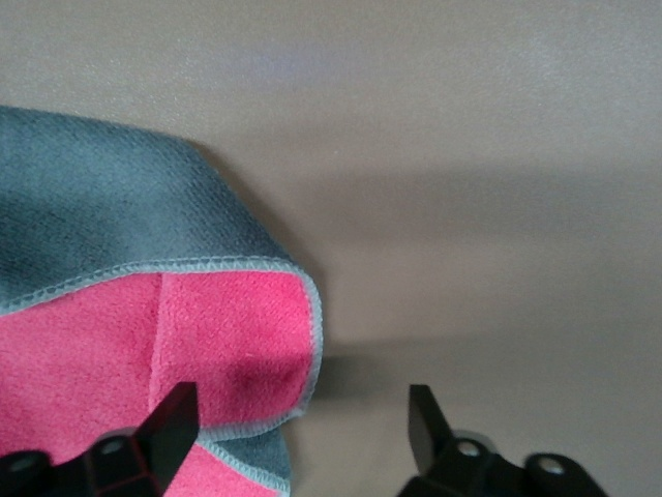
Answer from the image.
Q1. The spot at (214, 122) is how far from the towel at (124, 320)? Roughly is fine.
A1. About 9 cm

Q2. How far is the towel at (124, 320) from me, looking through this camera? Roughly is fine.
A2. About 18 cm

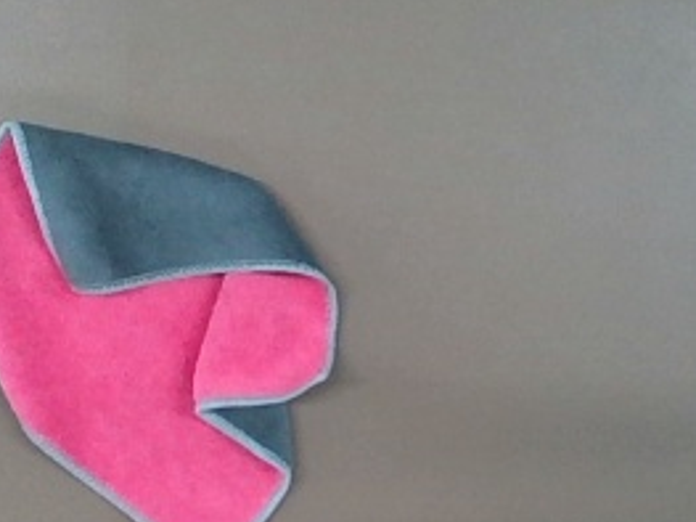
Q3. The spot at (636, 393) is how far from the spot at (512, 35)? Roughly is fine.
A3. About 21 cm

Q4. How far is the towel at (136, 340) from me, looking through this camera? Roughly is fine.
A4. About 55 cm

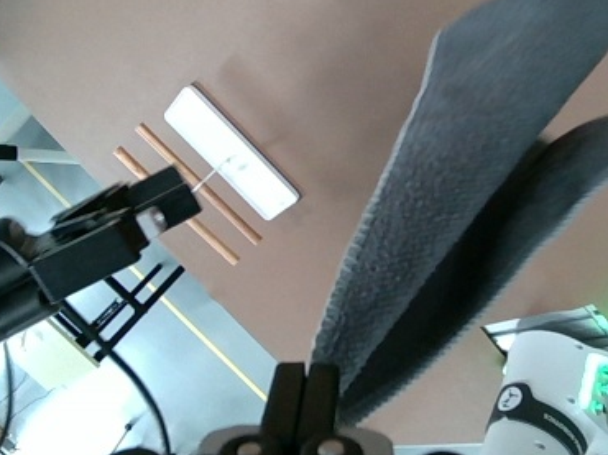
Q5. The towel at (480, 184) is how far from the spot at (283, 82)? Roughly is fine.
A5. About 69 cm

Q6. How far is the spot at (216, 188) from me, looking through this camera? Roughly is fine.
A6. About 111 cm

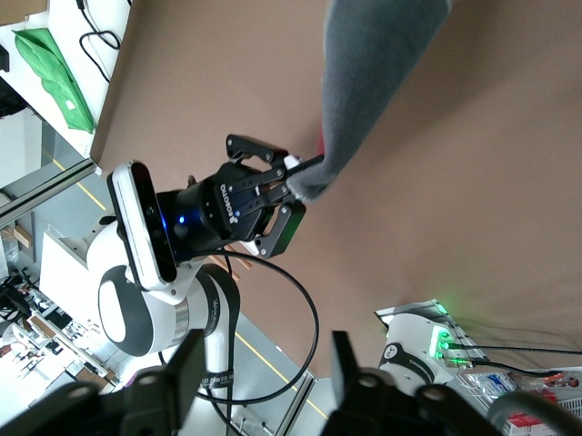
Q7. The towel at (364, 82) is how far from the spot at (346, 308)? Roughly is fine.
A7. About 83 cm

Q8. How far is the towel at (364, 82) from me, looking through this camera? Roughly is fine.
A8. About 30 cm

